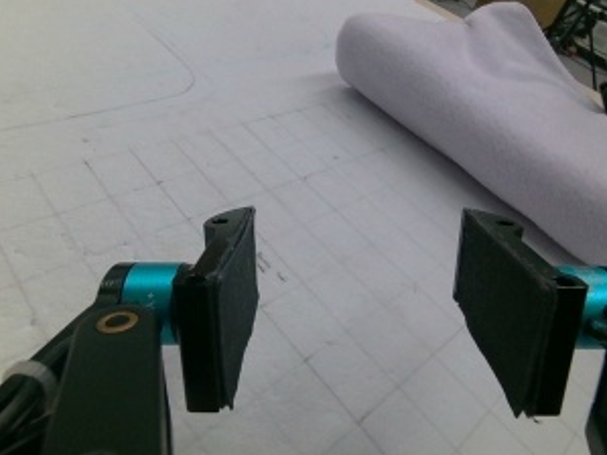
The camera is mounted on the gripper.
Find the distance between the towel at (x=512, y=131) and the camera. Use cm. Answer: around 20.8cm
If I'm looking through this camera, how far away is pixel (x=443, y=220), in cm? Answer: around 20.9cm
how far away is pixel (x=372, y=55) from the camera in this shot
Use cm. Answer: around 24.5cm
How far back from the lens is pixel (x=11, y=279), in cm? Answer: around 13.8cm
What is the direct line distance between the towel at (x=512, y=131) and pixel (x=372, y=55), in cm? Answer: around 8.8cm
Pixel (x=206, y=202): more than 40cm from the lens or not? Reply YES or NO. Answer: NO
